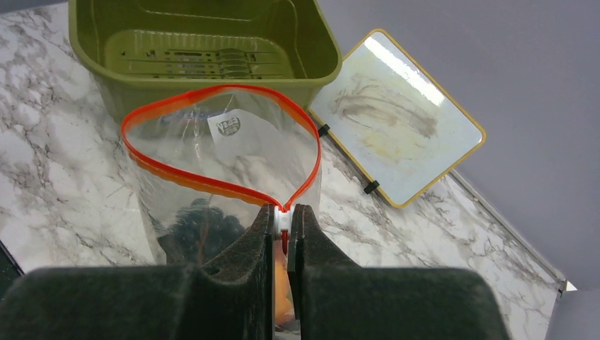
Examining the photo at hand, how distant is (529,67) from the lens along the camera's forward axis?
534mm

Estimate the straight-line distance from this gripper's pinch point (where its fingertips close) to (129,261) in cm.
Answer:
37.4

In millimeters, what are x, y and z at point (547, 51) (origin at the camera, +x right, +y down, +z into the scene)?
(409, -201, 505)

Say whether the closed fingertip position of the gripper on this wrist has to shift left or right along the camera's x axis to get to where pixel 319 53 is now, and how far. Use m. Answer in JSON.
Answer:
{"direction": "right", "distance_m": 0.038}

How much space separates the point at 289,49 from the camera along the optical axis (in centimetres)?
63.9

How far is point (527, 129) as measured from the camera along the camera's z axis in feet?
1.936

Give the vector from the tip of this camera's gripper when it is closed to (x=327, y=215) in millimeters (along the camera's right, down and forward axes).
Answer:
(54, 61, 410)

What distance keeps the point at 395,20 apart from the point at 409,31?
0.037 metres

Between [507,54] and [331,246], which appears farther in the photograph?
[507,54]

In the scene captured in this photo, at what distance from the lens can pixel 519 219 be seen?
0.700 m

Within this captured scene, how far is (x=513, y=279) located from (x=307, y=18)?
67.5 cm

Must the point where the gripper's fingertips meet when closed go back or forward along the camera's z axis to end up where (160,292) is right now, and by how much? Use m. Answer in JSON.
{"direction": "back", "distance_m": 0.117}

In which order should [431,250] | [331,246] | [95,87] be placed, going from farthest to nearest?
[431,250] → [95,87] → [331,246]

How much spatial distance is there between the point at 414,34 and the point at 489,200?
0.420 m

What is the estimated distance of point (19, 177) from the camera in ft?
1.390

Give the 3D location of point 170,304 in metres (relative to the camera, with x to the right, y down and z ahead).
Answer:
(-0.014, 0.014, 0.031)

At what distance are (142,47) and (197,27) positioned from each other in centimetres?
11.4

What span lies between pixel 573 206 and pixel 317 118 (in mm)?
543

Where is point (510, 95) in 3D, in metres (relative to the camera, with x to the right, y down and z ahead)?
(0.397, -0.145, 0.578)

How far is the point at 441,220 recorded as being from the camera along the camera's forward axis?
25.32 inches

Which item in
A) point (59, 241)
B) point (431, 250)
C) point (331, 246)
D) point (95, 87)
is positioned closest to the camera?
point (331, 246)

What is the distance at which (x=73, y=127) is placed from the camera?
47.9 centimetres

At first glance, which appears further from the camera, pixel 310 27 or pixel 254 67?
pixel 254 67

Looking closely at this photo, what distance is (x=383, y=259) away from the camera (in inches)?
21.87

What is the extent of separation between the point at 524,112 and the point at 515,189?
185 millimetres

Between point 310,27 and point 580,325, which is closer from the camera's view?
point 310,27

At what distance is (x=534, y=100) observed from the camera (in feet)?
1.823
